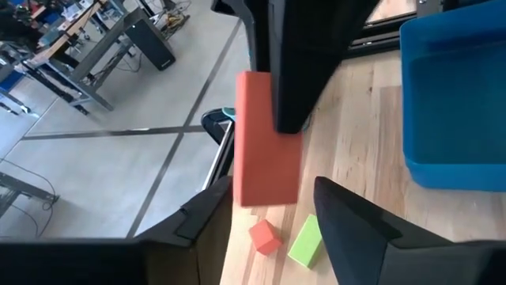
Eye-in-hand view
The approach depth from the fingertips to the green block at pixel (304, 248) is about 0.151 m.
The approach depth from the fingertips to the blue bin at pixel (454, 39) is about 0.313 m.
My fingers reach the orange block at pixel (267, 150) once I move 0.005 m to the left, 0.018 m up and 0.002 m back.
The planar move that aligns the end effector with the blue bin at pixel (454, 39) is 0.286 m to the right and 0.073 m up.
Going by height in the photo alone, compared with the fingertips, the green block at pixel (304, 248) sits lower.
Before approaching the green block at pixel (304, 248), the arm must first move 0.050 m to the right and 0.168 m down.
